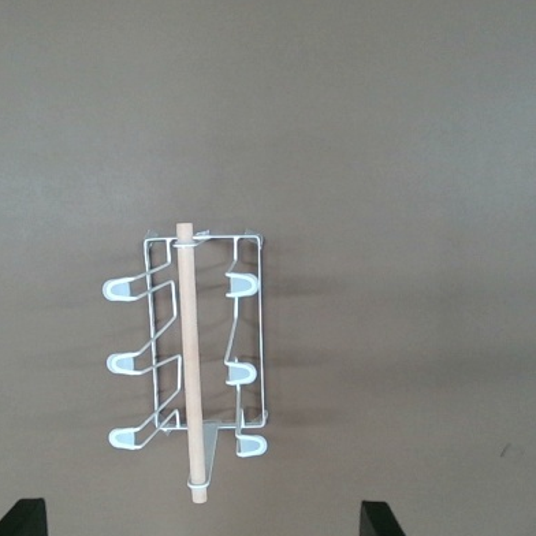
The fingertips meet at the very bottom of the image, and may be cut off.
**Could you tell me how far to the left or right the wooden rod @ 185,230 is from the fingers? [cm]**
Left: 3 centimetres

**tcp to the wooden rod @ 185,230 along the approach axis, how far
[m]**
0.28 metres

